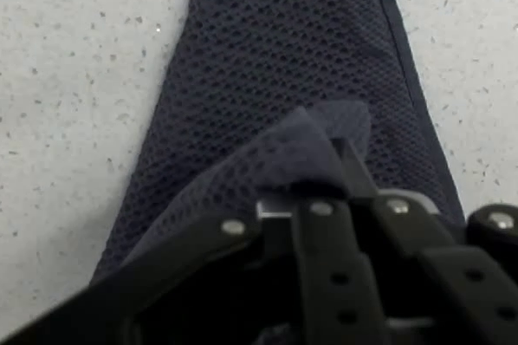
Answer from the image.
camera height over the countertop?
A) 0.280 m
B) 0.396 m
A
